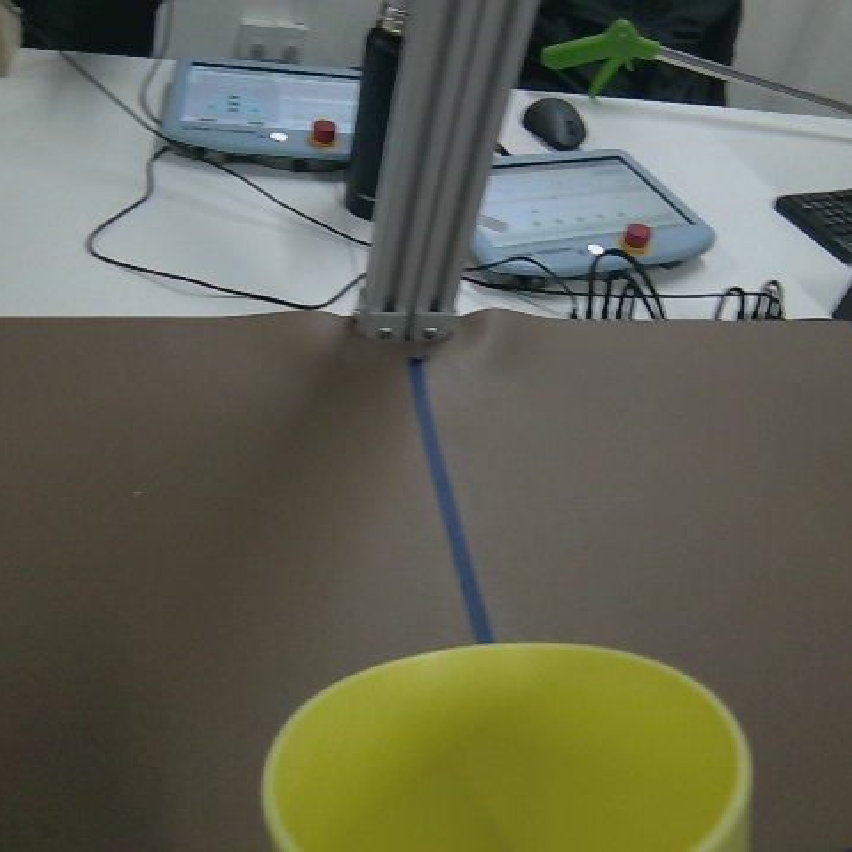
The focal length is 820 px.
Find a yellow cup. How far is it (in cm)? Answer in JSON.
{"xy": [538, 746], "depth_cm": 16.4}
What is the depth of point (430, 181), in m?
0.50
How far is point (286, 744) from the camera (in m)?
0.14
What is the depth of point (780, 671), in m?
0.44
